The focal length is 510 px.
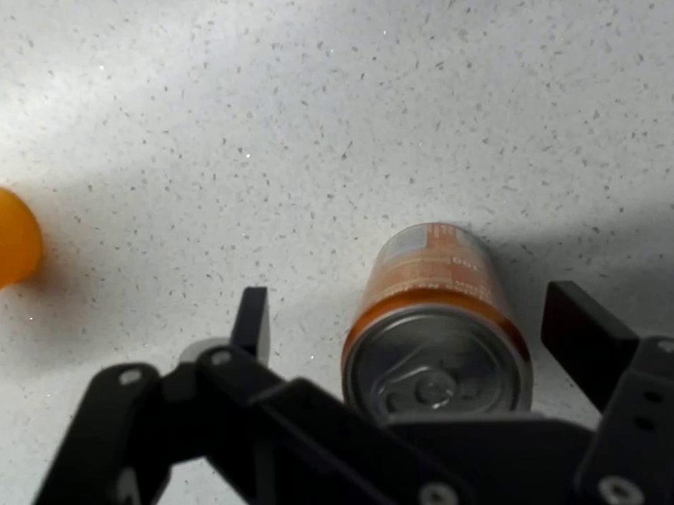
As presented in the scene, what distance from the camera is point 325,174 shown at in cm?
24.1

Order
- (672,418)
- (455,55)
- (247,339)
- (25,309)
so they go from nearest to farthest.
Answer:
(672,418) → (247,339) → (455,55) → (25,309)

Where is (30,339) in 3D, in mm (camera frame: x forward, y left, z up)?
(287, 176, -50)

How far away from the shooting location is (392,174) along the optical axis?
236 millimetres

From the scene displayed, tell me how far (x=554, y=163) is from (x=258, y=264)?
0.466 ft

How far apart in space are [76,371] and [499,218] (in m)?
0.24

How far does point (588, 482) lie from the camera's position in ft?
0.24

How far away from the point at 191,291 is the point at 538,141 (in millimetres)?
180

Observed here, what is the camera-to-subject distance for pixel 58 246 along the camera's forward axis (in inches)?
10.73

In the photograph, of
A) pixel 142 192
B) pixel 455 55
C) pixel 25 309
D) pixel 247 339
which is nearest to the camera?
pixel 247 339

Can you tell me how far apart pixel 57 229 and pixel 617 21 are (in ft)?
0.91

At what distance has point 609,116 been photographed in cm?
21.7

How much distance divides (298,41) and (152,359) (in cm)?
18.0

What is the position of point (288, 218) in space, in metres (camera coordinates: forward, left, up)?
(0.248, 0.024, 0.017)

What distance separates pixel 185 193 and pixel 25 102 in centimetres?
9.9

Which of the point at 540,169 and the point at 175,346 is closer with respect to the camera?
the point at 540,169

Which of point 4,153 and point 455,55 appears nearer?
point 455,55

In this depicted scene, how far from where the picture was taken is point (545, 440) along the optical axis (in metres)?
0.09

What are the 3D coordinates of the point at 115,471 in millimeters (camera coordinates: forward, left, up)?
(82, 36, -36)

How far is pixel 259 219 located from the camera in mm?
251

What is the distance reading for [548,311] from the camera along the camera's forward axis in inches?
6.32

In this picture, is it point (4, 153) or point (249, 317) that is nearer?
point (249, 317)

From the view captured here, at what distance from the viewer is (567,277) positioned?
235 mm
